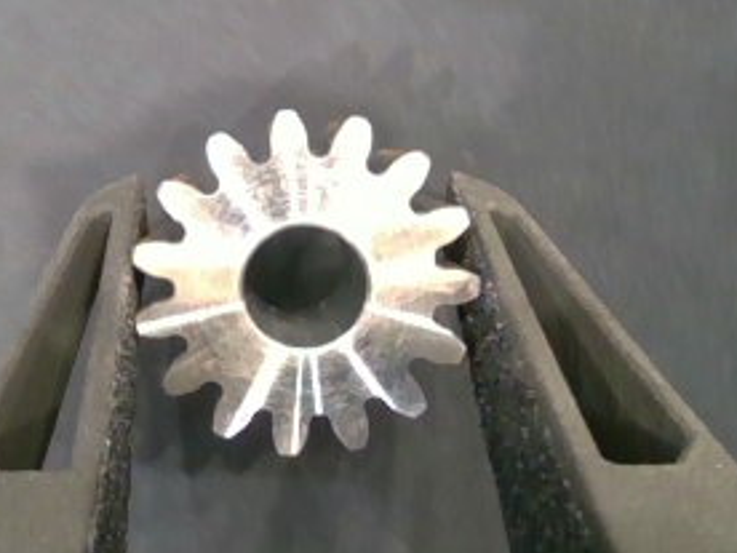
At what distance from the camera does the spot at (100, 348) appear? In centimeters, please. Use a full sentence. The camera sees the spot at (100, 348) at a depth of 8.6 centimeters.
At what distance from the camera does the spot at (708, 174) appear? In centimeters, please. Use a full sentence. The camera sees the spot at (708, 174) at a depth of 15.3 centimeters.
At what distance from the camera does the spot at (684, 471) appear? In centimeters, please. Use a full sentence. The camera sees the spot at (684, 471) at a depth of 8.1 centimeters.
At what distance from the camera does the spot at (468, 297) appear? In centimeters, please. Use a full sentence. The camera sees the spot at (468, 297) at a depth of 10.7 centimeters.
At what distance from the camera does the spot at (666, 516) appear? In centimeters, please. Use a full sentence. The camera sees the spot at (666, 516) at a depth of 7.7 centimeters.
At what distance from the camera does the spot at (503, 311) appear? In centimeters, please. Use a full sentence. The camera sees the spot at (503, 311) at a depth of 9.9 centimeters.
